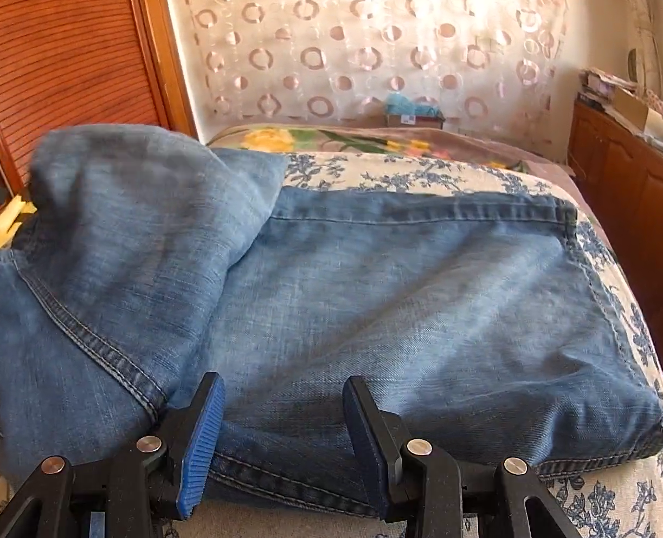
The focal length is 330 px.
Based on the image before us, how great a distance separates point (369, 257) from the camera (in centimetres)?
20.9

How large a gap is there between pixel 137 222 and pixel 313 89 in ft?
6.370

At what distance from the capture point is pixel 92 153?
0.197 metres

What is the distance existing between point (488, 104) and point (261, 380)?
6.571 feet

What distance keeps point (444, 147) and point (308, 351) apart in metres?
1.156

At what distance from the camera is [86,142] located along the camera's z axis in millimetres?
201

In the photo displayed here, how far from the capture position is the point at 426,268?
0.201 m

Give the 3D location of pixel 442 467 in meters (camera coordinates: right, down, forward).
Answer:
(0.028, 0.046, 0.067)

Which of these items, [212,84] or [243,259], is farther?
[212,84]

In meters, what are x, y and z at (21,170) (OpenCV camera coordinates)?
(-0.792, -0.289, 0.567)

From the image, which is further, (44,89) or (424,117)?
(424,117)

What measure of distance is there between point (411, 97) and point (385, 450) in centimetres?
200.1

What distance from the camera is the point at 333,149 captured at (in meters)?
1.121

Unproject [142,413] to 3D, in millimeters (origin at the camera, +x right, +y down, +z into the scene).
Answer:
(-69, 53, 101)

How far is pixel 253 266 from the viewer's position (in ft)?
0.640

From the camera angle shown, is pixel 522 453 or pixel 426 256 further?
pixel 426 256

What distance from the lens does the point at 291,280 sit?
0.187 m

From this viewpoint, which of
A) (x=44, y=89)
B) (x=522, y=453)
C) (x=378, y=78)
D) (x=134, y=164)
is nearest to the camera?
(x=522, y=453)

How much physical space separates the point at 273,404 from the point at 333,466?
0.124ft

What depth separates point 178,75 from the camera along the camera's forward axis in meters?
1.774

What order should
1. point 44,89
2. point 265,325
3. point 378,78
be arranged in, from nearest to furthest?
point 265,325, point 44,89, point 378,78

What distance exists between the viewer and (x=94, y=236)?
0.161 metres

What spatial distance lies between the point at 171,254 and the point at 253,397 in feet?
0.278
